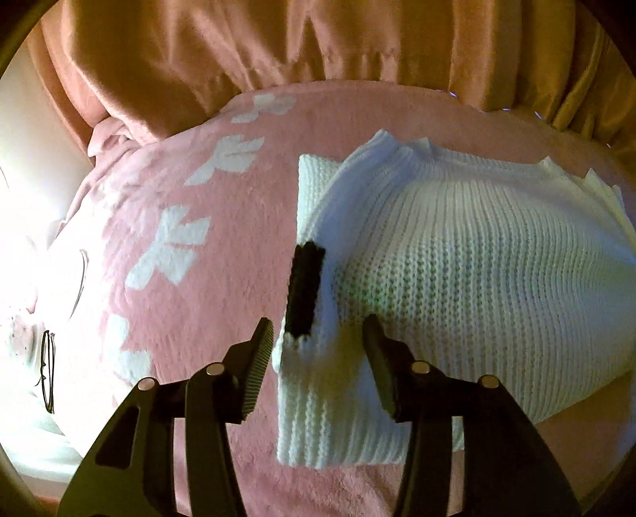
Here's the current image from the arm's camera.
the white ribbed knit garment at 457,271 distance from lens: 0.124m
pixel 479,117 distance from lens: 0.276m
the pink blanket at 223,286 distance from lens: 0.195m
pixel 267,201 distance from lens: 0.235m
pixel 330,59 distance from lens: 0.314m
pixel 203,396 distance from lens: 0.062m
